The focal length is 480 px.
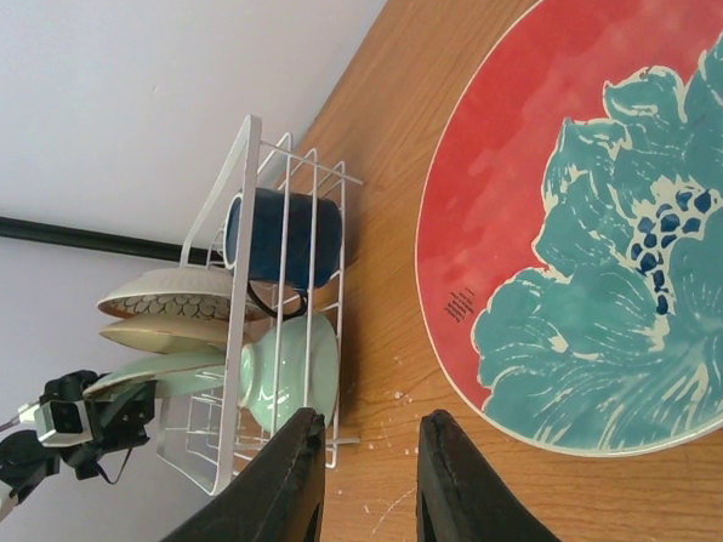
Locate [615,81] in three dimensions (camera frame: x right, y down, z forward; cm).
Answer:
(11.3, -8.4, 20.7)

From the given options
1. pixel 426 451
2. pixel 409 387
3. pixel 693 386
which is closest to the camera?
pixel 426 451

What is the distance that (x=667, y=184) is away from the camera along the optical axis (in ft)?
0.591

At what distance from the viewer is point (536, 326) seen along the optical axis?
0.228 metres

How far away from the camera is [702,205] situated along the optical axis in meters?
0.167

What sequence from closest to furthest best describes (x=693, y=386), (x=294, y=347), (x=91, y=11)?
(x=693, y=386), (x=294, y=347), (x=91, y=11)

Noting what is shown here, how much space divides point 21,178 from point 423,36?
27.21 inches

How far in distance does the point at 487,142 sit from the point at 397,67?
0.654 ft

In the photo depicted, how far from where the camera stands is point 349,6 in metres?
0.484

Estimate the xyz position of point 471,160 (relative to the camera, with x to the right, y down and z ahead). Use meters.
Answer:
(0.065, -0.066, 0.281)

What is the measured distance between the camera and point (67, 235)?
35.68 inches

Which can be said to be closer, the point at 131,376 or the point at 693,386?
the point at 693,386

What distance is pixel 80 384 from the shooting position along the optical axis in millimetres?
628

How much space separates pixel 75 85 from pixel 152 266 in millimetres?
478

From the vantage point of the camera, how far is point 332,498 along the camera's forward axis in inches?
16.60

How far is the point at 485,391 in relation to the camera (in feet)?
0.773

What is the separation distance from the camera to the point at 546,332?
8.74 inches

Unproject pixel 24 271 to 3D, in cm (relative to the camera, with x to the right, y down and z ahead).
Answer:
(-62.5, 0.0, 88.2)

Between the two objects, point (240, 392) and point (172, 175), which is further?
point (172, 175)

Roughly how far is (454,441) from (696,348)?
0.426ft

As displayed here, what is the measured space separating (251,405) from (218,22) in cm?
39.3

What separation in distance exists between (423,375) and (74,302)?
821 mm

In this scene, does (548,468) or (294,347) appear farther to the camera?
(294,347)
